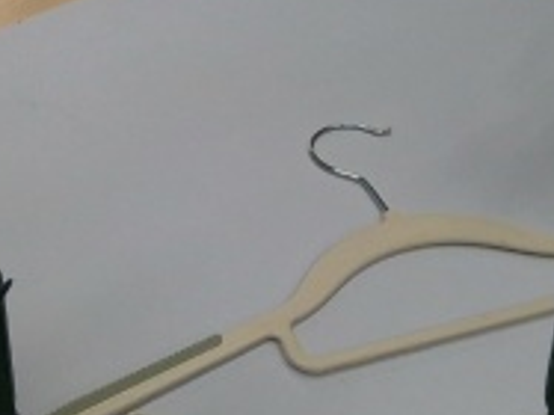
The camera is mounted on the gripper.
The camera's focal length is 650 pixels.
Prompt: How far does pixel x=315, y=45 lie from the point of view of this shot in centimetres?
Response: Approx. 44.7 cm.

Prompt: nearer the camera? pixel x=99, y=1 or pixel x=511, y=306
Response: Pixel x=511, y=306.

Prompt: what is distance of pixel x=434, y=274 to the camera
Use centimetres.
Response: Approx. 29.8 cm.

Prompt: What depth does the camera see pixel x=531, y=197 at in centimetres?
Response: Approx. 34.3 cm.

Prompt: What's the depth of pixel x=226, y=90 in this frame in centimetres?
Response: Approx. 40.3 cm.

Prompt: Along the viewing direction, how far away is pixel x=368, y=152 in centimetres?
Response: Approx. 36.3 cm.

